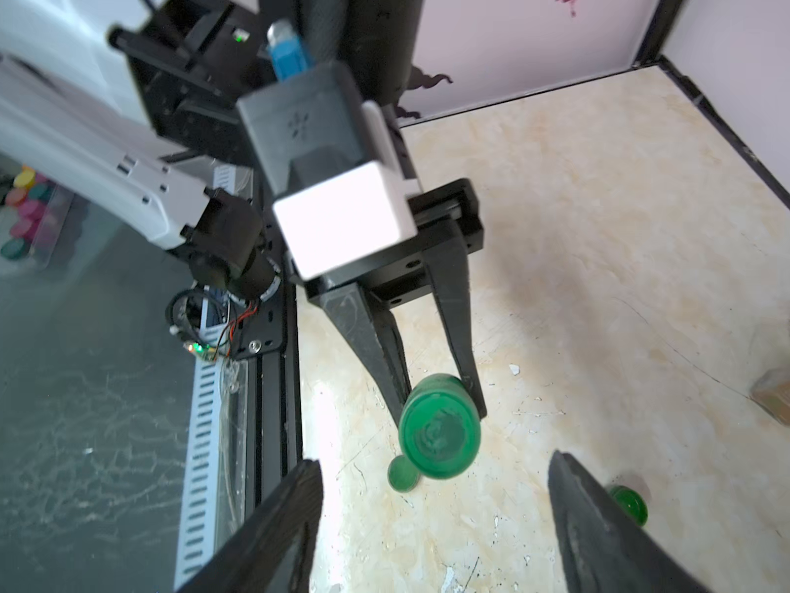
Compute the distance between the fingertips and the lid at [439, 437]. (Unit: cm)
around 3.6 cm
